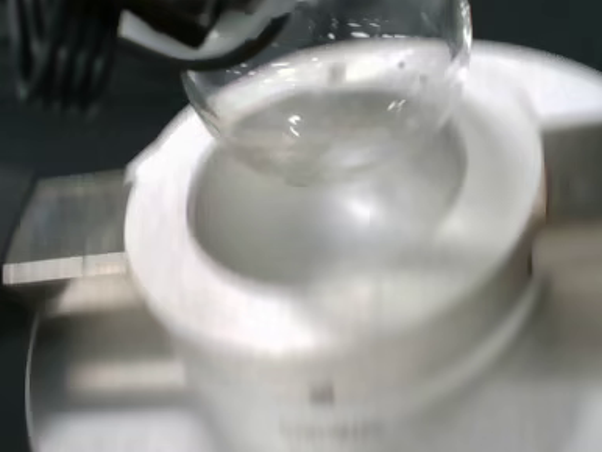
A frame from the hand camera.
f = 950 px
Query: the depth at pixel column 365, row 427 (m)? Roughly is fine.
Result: Approximately 0.16 meters.
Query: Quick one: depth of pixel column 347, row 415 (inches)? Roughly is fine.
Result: It's about 6 inches away.
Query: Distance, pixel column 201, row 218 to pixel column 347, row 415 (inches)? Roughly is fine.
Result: Best guess: 2 inches.
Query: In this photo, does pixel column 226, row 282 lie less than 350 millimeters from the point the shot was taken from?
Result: yes
